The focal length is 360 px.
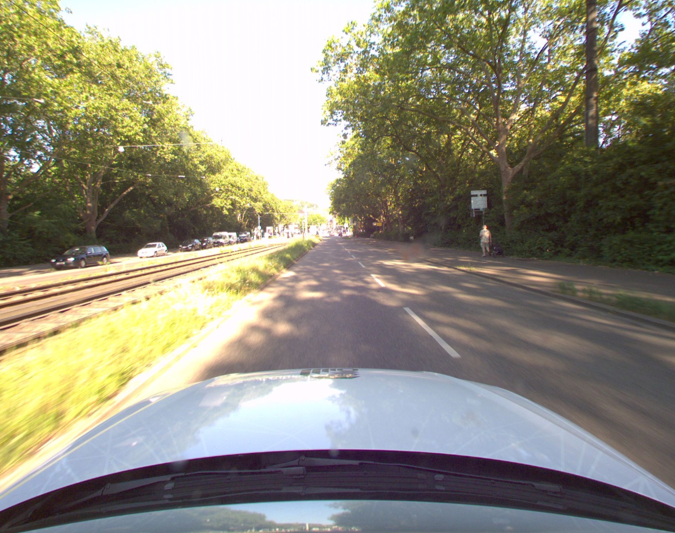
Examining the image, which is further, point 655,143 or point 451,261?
point 451,261

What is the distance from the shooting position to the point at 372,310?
7.09 m

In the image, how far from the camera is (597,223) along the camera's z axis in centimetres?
1296

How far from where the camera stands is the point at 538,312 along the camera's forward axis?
22.5 feet

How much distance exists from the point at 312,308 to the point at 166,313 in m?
2.78

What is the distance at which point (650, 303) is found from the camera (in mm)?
6246

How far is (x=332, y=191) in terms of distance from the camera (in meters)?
67.2

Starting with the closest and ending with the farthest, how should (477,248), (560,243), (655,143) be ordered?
(655,143) < (560,243) < (477,248)

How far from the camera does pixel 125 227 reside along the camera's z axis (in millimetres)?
41077

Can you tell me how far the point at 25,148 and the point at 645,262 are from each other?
32.1 m

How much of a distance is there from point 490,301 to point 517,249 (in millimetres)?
12179

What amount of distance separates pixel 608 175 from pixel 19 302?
1768 cm

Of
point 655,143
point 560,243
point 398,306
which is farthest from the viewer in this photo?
point 560,243

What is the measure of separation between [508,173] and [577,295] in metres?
13.9

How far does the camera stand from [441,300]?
8.15 m

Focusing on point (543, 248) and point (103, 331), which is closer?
point (103, 331)

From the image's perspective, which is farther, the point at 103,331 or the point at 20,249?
the point at 20,249

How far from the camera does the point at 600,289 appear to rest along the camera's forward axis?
24.1ft

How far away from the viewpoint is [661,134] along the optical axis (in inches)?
433

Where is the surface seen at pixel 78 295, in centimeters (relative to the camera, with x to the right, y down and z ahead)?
(-659, 71, 890)

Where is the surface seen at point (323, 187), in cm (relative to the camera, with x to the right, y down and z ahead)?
(-291, -1571, 7020)

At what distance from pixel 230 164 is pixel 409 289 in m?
55.5

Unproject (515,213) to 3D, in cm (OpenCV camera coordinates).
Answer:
(854, -257, 1738)
